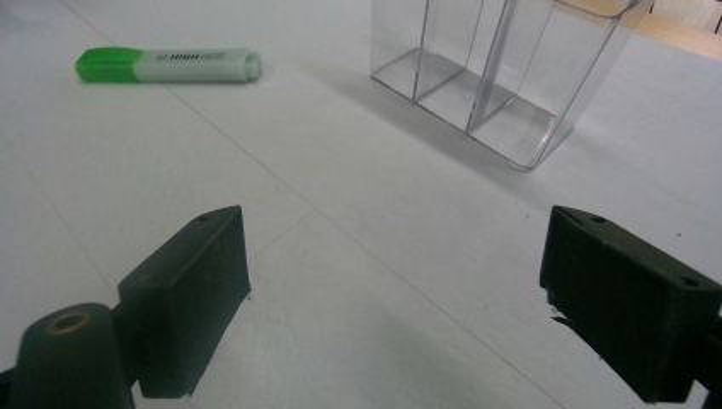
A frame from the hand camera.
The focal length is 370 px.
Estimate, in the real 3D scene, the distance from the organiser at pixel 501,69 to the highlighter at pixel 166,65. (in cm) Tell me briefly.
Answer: About 21.0 centimetres.
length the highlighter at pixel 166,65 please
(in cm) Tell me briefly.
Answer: I'd guess 12.2 centimetres.
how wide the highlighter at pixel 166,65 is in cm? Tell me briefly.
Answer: About 2.1 centimetres across.
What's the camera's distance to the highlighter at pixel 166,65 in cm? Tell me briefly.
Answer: It's about 24.5 centimetres away.
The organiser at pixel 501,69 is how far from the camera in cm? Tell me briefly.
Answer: 18.3 centimetres from the camera.
